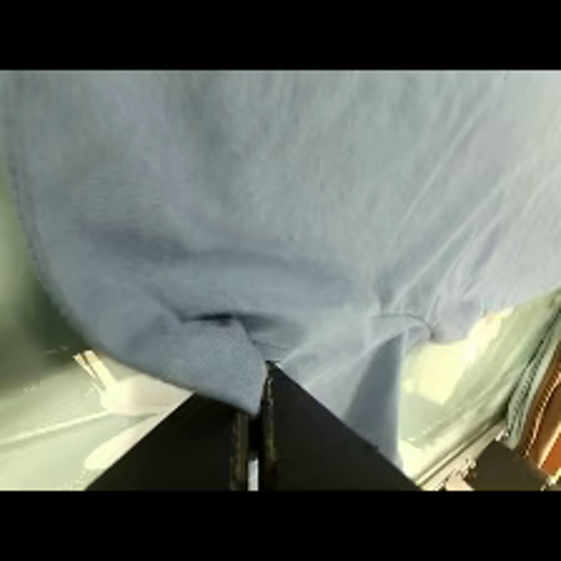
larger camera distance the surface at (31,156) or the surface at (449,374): the surface at (449,374)
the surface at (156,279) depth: 14.2 centimeters
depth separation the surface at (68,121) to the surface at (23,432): 3.5 centimeters
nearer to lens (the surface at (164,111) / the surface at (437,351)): the surface at (164,111)
